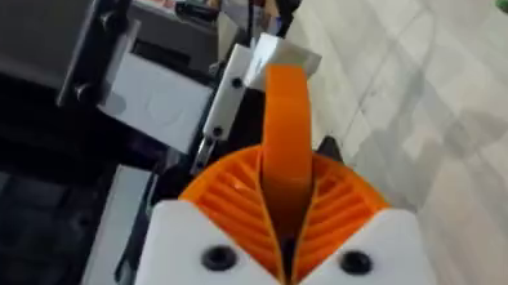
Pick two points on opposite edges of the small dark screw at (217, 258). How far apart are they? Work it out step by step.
Real span ≈ 1.0 cm
Edge pixels: (201, 258), (236, 258)
Apparent span = 236 - 201 = 35 px
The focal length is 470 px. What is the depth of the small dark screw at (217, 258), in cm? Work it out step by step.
Distance = focal length × real span / apparent span = 470 × 1.0 / 35 = 13.4 cm
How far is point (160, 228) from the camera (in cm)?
14.8
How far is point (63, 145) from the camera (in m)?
3.057
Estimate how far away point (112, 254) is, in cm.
237.8
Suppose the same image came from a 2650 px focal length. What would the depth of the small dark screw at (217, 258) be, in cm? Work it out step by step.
Distance = focal length × real span / apparent span = 2650 × 1.0 / 35 = 75.7 cm
